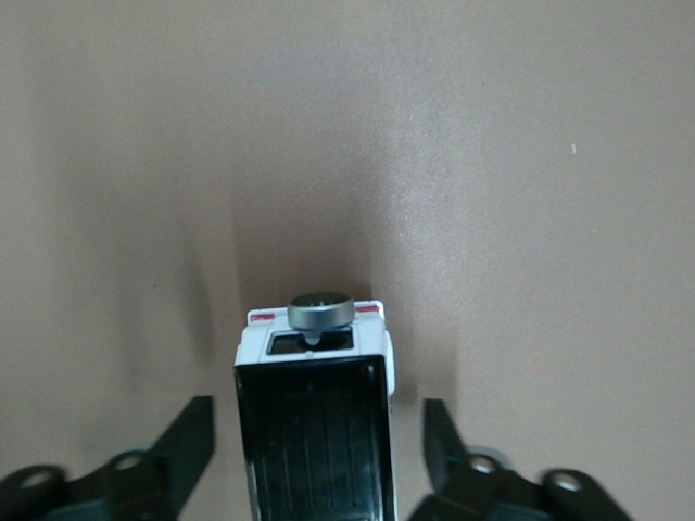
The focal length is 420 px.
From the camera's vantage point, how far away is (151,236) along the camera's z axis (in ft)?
0.53

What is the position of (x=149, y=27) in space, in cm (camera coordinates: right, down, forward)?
(-7.4, -8.7, 15.4)

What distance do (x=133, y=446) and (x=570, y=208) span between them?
20.4 cm

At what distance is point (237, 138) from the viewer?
0.525ft

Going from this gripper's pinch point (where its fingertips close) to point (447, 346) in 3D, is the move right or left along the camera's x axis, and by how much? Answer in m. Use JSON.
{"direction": "right", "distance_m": 0.051}

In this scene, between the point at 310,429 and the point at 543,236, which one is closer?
the point at 310,429

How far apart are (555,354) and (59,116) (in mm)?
218

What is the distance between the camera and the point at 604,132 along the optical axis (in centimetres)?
16.6

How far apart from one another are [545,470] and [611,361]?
5.5cm

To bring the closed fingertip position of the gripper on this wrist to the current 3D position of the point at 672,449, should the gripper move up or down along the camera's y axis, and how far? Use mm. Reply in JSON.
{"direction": "down", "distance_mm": 23}

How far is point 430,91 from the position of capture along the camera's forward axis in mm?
161

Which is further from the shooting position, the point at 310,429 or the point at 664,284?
the point at 664,284

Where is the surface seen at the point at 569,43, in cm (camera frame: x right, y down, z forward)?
(8.5, -8.5, 16.1)

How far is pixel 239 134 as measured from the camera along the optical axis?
0.524 feet

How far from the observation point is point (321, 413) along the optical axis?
0.12 m

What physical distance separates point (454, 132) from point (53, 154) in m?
0.15

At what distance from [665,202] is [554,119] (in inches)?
2.29

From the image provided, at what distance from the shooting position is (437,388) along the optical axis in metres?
0.17

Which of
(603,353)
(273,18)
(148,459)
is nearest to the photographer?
(148,459)

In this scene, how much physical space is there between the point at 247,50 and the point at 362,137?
2.11 inches

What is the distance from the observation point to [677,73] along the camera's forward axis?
16.4cm

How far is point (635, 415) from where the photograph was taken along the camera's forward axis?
0.18 meters

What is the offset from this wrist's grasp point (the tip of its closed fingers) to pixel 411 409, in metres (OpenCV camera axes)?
(0.036, 0.002, 0.012)

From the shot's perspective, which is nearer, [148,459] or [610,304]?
[148,459]

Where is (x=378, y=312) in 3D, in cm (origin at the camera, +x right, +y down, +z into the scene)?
(1.1, 1.9, 15.7)

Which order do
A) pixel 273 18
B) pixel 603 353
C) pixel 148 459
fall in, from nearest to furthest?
pixel 148 459
pixel 273 18
pixel 603 353

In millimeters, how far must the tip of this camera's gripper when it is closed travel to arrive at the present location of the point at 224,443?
46
